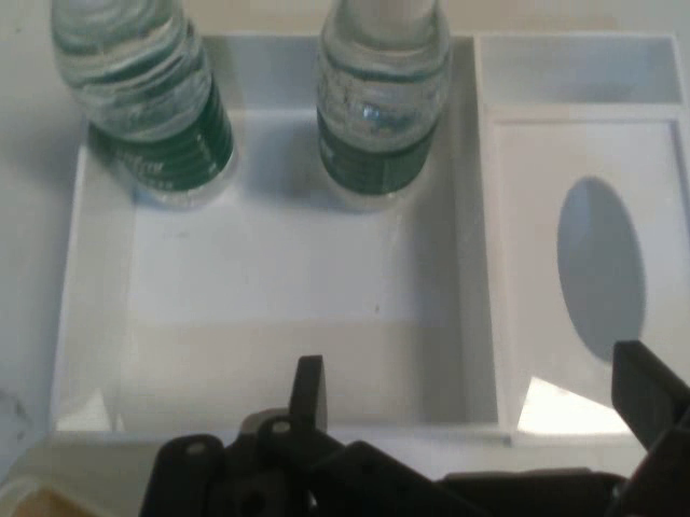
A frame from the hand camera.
Which is nearer to us in this shot, the point at (481, 18) or the point at (565, 229)?
A: the point at (481, 18)
B: the point at (565, 229)
B
depth from camera for the point at (118, 197)
A: 0.354 m
B: 0.225 m
A
Looking at this photo, what's the depth of the box floor near (279, 280)?
A: 0.376 m
B: 0.743 m
A
Distance of the point at (447, 293) from the lens?
A: 0.377 m
B: 0.804 m
C: 0.177 m
D: 1.716 m
A
In this photo, does the point at (52, 288) lie less than 0.3 m from the point the shot was taken from?
A: Yes
B: No
B
Find the distance between the point at (191, 368) and the camera.
A: 0.593 m
B: 0.362 m
C: 0.973 m
D: 0.221 m
B
The point at (314, 103) is less than 0.3 m from camera, true?
A: No
B: Yes
A
Using depth, how far is the point at (447, 293) from the box floor near (279, 280)?
A: 0.195 m
B: 0.024 m
C: 0.049 m
D: 0.098 m
D
